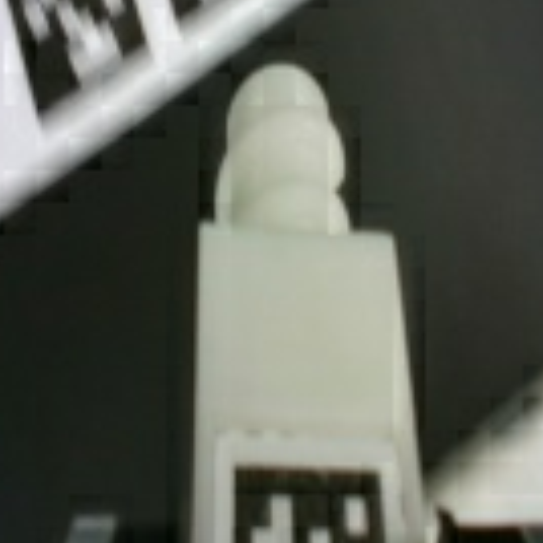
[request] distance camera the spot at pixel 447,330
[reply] Its depth is about 11 inches.
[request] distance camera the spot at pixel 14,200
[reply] Its depth is about 10 inches.
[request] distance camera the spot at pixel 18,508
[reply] Its depth is about 10 inches.
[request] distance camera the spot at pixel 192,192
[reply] Its depth is about 11 inches.
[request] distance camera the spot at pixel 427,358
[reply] Its depth is about 11 inches.
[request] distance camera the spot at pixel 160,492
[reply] Its depth is about 10 inches.
